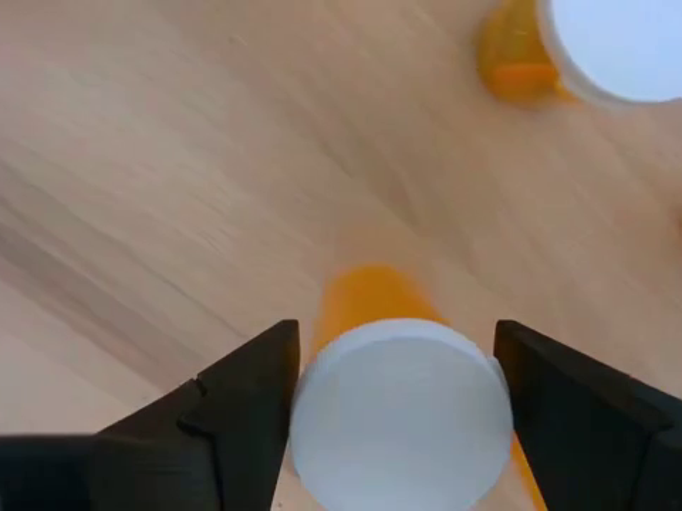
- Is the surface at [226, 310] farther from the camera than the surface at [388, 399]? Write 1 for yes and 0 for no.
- 1
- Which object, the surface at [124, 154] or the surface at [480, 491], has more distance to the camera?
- The surface at [124, 154].
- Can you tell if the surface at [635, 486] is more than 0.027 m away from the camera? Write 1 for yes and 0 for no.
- 1
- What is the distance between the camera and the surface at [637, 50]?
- 0.090 m.
